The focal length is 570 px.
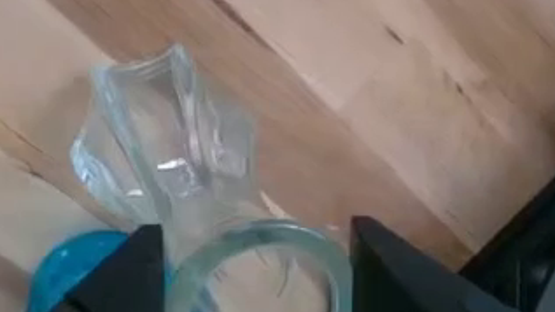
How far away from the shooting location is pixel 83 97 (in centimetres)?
20.4

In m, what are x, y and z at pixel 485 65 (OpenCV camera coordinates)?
(0.084, -0.037, 0.246)

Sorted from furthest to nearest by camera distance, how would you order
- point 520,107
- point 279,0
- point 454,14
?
point 520,107 → point 454,14 → point 279,0

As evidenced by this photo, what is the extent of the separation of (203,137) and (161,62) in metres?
0.03

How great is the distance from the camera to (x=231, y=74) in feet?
0.71

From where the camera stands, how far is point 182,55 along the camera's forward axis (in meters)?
0.21

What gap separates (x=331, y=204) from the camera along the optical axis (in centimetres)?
24.6

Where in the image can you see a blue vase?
(77,272)

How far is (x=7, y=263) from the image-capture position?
0.702 ft

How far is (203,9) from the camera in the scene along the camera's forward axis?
20.7cm

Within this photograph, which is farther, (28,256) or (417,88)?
(417,88)

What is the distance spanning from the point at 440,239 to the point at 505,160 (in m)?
0.04

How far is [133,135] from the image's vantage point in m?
0.21

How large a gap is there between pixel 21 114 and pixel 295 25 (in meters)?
0.11

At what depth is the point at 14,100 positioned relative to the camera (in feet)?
0.65

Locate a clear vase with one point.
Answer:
(228, 295)

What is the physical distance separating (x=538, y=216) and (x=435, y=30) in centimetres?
9.6

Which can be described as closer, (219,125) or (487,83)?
(219,125)

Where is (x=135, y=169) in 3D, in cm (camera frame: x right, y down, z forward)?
(-5.5, 0.5, 21.3)
